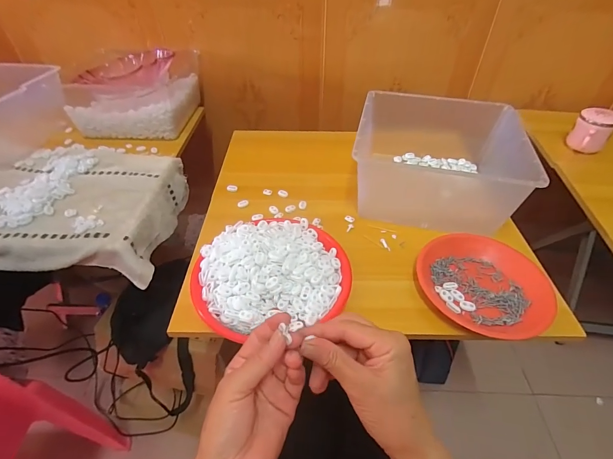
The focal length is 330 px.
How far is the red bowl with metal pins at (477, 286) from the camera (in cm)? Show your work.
Edges: (419, 253), (554, 320)
Physical span ~ 23.7 cm
Span in the image = sqrt((554 - 419)**2 + (320 - 253)**2) = 151 px
Distance from the camera = focal length * physical span / span in the image = 330 * 23.7 / 151 = 51.8 cm
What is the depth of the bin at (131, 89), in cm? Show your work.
Edges: (63, 92), (200, 92)
Physical span ~ 35.2 cm
Span in the image = 200 - 63 = 137 px
Distance from the camera = focal length * physical span / span in the image = 330 * 35.2 / 137 = 84.8 cm
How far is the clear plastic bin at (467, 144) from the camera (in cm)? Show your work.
Edges: (356, 177), (548, 177)
Physical span ~ 38.7 cm
Span in the image = 548 - 356 = 192 px
Distance from the camera = focal length * physical span / span in the image = 330 * 38.7 / 192 = 66.5 cm
